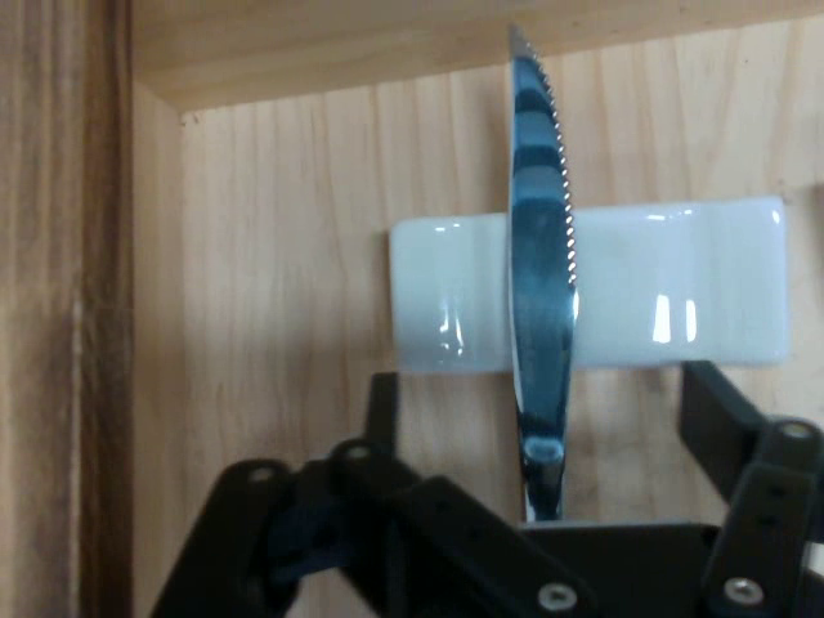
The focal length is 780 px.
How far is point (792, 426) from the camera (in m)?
0.145
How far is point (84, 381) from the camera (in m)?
0.133
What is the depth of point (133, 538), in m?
0.141
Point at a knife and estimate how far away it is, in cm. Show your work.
Location: (542, 241)
Edges: (509, 274), (572, 271)
Span in the image = sqrt((572 - 509)^2 + (274 - 271)^2) = 63 px
Real span ≈ 1.6 cm
Distance = focal length * real span / span in the image = 780 * 1.6 / 63 = 19.8 cm
